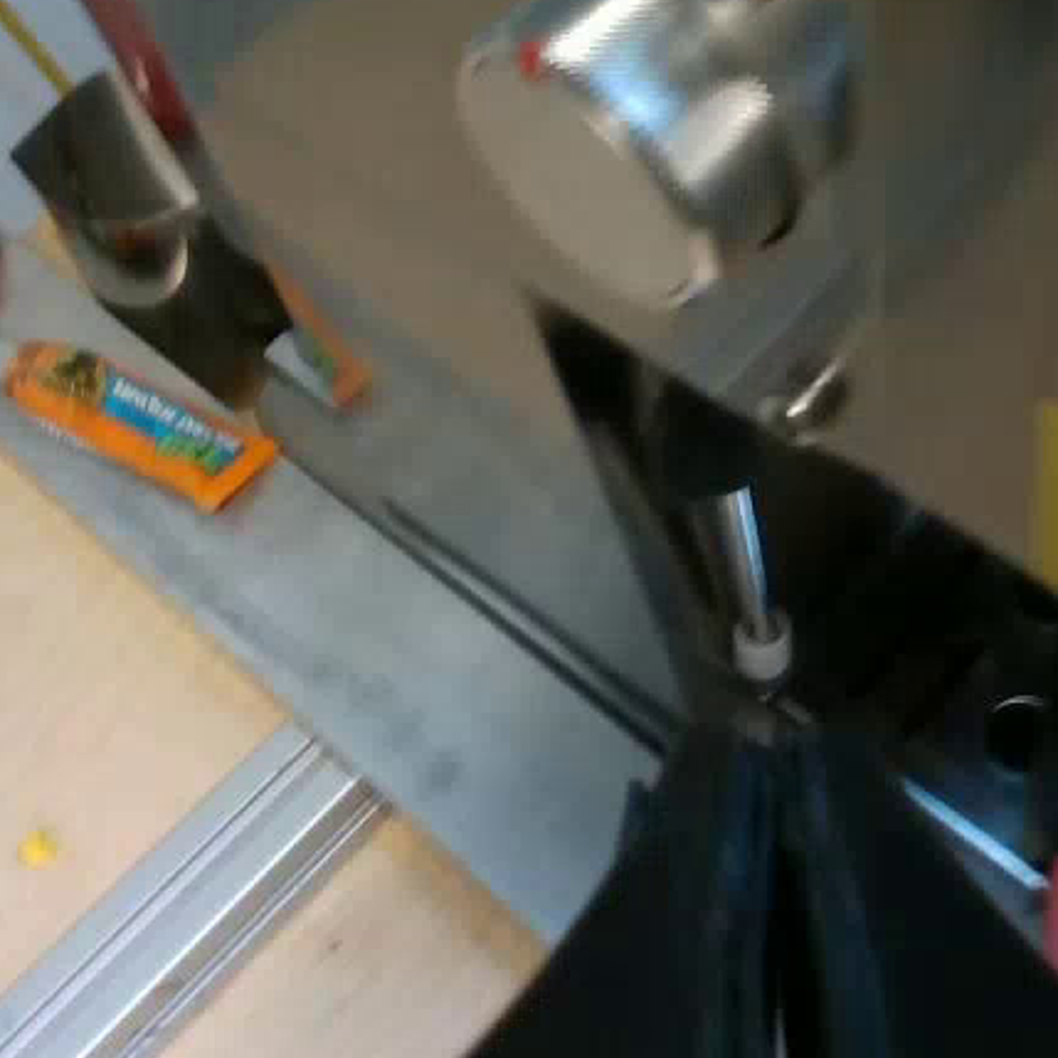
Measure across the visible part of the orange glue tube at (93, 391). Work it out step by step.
True size ≈ 2.3 cm
Opposite edges: (71, 438), (107, 365)
Size in pixels = sqrt((107 - 71)^2 + (438 - 365)^2) = 81 px
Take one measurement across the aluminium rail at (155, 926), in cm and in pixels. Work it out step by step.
True size ≈ 3.7 cm
Opposite edges: (116, 887), (214, 987)
Size in pixels = sqrt((214 - 116)^2 + (987 - 887)^2) = 140 px
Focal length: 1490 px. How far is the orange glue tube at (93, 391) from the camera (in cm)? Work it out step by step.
Depth = focal length * true size / size in pixels = 1490 * 2.3 / 81 = 42.3 cm
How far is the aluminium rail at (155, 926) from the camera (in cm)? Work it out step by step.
Depth = focal length * true size / size in pixels = 1490 * 3.7 / 140 = 39.4 cm
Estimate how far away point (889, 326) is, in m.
0.173
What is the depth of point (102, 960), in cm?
38.2
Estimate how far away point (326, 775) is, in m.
0.401
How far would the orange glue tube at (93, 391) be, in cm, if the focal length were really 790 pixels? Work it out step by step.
Depth = focal length * true size / size in pixels = 790 * 2.3 / 81 = 22.4 cm
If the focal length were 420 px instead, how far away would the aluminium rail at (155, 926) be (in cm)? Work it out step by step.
Depth = focal length * true size / size in pixels = 420 * 3.7 / 140 = 11.1 cm
